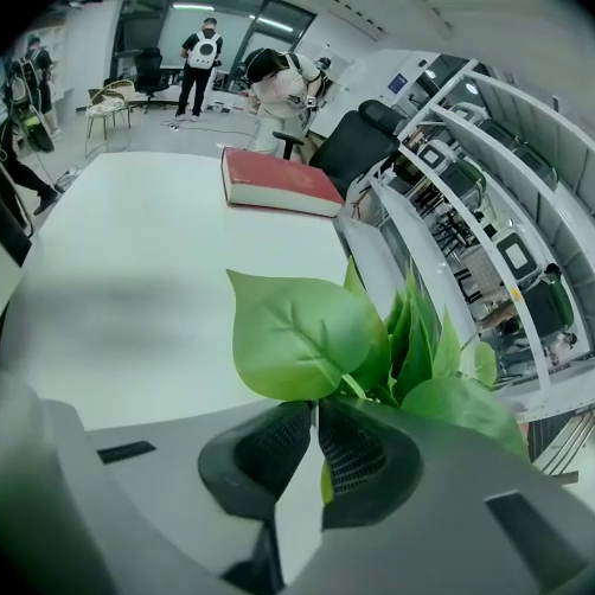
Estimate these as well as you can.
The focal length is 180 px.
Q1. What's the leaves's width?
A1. Approx. 7.5 cm

